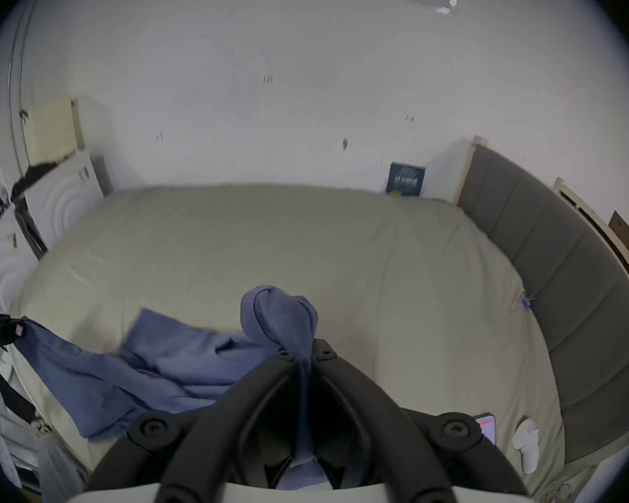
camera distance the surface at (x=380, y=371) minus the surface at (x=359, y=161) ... -58cm
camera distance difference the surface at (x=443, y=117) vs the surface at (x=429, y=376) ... 40cm
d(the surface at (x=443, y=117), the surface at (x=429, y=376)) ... 99cm
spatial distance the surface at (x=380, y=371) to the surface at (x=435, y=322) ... 17cm
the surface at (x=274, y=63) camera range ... 66cm
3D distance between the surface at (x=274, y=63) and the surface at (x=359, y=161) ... 59cm
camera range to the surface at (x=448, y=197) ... 97cm
